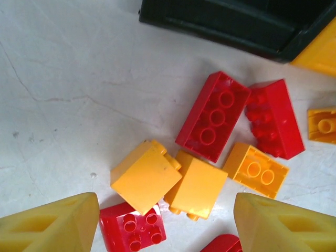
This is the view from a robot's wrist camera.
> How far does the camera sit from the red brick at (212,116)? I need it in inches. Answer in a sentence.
From where the picture was taken, the red brick at (212,116) is about 6.3 inches away.
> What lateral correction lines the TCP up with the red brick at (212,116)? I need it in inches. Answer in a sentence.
The left-right offset of the red brick at (212,116) with respect to the end effector is 1.4 inches to the right.
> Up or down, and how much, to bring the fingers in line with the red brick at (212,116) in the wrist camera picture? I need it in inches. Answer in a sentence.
In the gripper's frame, the red brick at (212,116) sits relative to its pointing line, up or down, at 0.4 inches up.
